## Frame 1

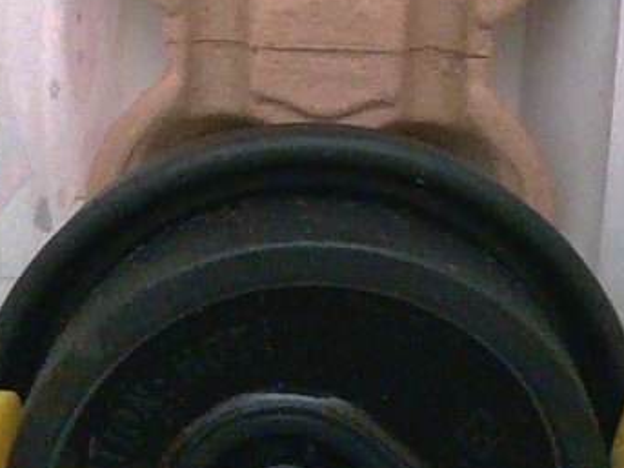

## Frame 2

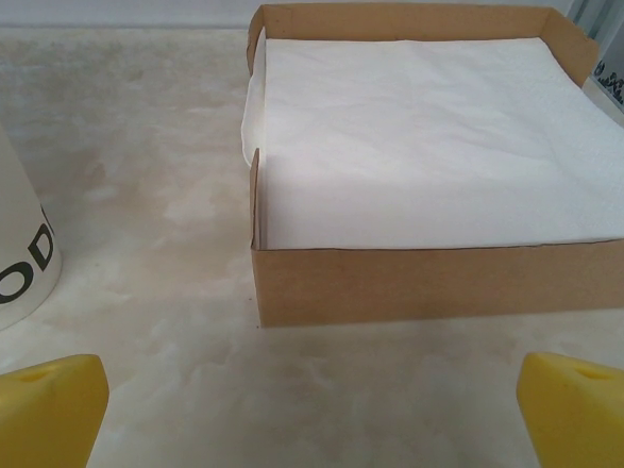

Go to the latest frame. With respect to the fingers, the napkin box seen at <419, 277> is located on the right.
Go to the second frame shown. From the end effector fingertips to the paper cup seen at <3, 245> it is 14 cm.
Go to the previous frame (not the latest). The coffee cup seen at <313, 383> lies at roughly 9 cm from the camera.
